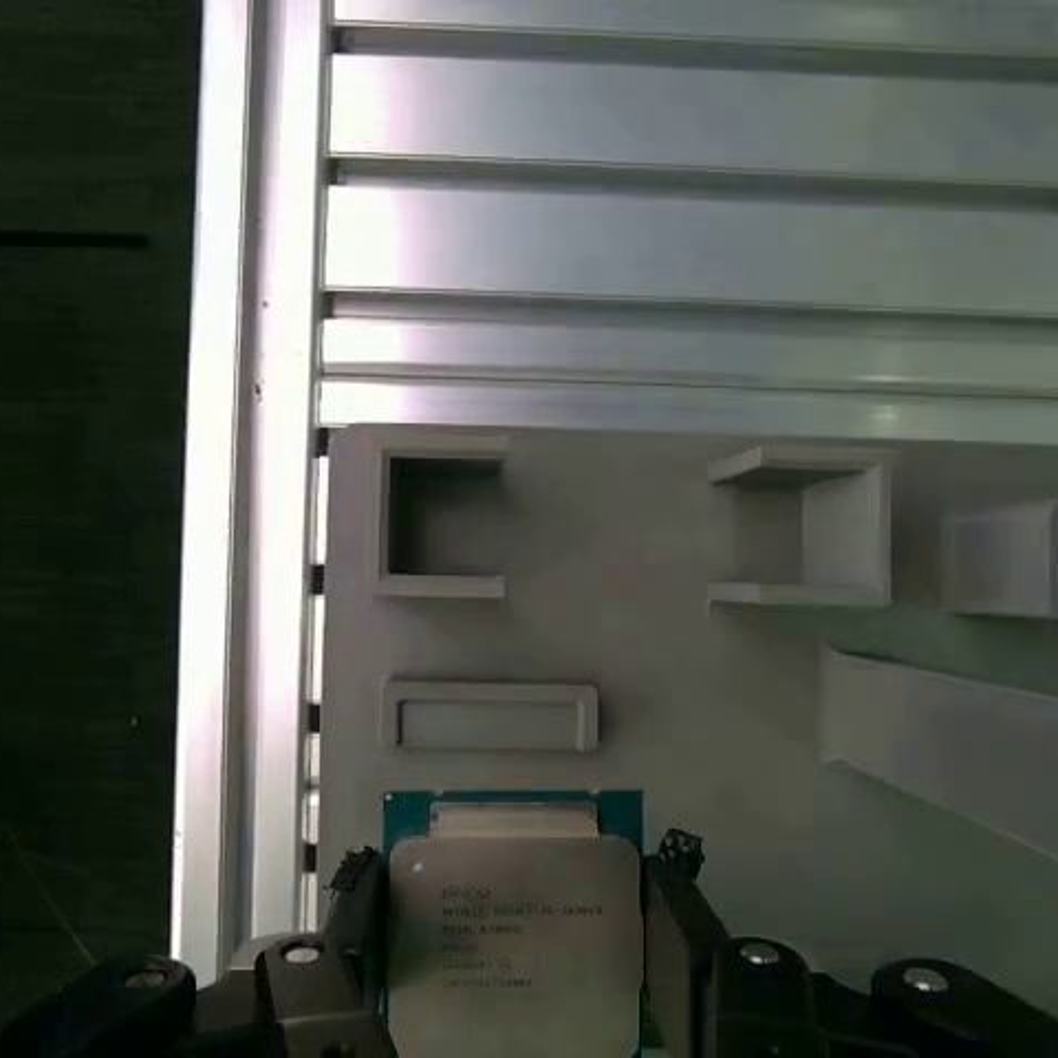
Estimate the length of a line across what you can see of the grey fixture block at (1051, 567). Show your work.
Real size ≈ 2.9 cm
Edge pixels: (1051, 499), (1051, 618)
Apparent size = 618 − 499 = 119 px
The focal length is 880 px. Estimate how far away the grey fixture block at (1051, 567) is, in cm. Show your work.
Distance = focal length × real size ÷ apparent size = 880 × 2.9 ÷ 119 = 21.4 cm
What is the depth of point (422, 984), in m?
0.147
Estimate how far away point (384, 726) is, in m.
0.234
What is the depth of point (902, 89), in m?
0.259
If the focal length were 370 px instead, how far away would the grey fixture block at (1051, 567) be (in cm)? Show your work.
Distance = focal length × real size ÷ apparent size = 370 × 2.9 ÷ 119 = 9.0 cm
